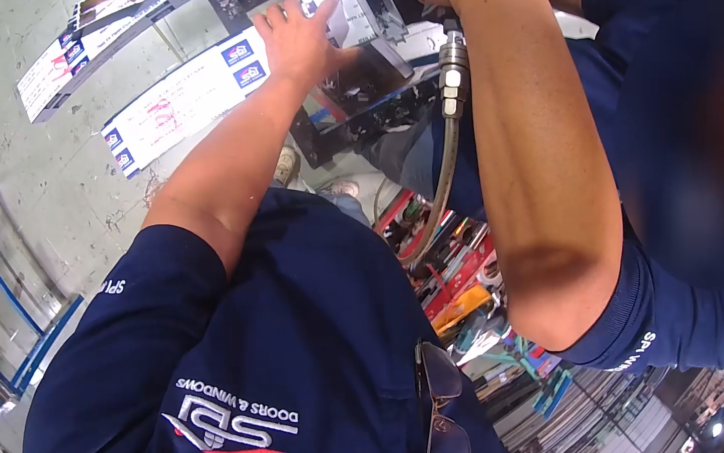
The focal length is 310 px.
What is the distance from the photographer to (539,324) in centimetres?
19.2

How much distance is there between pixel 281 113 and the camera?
1.094 ft

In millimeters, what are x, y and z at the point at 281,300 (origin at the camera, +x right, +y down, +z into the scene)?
(-59, 56, 221)

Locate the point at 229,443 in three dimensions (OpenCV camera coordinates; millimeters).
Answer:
(-61, 105, 111)

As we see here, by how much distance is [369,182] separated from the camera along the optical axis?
57.82 inches

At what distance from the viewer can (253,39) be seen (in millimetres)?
379

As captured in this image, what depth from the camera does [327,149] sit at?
20.99 inches

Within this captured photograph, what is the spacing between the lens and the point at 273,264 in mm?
279

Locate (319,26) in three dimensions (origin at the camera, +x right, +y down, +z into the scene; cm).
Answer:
(-5.4, -28.2, 36.6)

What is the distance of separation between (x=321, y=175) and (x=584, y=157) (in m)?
1.29

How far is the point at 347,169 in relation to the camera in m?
1.43

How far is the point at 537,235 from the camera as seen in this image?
6.64 inches

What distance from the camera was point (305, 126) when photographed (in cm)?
50.2
